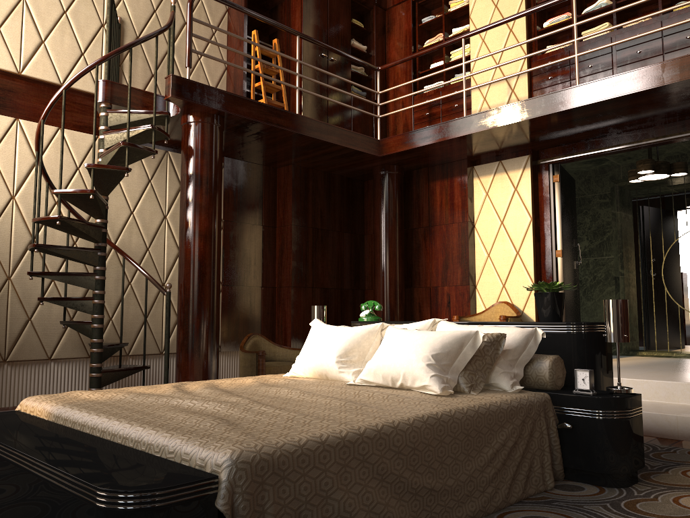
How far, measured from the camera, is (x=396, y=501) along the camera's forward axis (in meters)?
1.74

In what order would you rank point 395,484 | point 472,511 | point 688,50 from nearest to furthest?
point 395,484
point 472,511
point 688,50

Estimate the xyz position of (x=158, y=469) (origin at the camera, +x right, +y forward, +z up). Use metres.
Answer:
(-0.45, 1.43, -0.50)

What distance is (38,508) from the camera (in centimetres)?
150

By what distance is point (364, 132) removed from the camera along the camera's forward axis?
21.2ft

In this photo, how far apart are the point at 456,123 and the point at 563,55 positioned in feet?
3.94

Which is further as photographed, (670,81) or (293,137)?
(293,137)

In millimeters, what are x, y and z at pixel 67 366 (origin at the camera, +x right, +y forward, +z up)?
(-2109, 4534, -815)

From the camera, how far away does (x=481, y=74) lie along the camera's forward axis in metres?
5.82

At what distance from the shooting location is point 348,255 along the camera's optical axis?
21.1ft

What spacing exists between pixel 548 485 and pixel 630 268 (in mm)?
4882

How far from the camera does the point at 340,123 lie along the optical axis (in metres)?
6.21

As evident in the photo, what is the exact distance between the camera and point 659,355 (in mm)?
6113

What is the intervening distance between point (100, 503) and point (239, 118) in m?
3.68

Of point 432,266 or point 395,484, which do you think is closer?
point 395,484

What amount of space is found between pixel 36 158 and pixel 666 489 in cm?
414

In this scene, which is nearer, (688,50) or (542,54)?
(688,50)

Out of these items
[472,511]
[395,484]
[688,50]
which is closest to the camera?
[395,484]

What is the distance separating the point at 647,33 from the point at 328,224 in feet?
10.9

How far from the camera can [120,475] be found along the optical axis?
137 centimetres

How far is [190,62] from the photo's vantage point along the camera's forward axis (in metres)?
4.29

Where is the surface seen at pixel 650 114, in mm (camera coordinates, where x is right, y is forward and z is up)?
(2304, 4505, 1090)

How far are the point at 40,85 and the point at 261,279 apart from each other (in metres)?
2.50
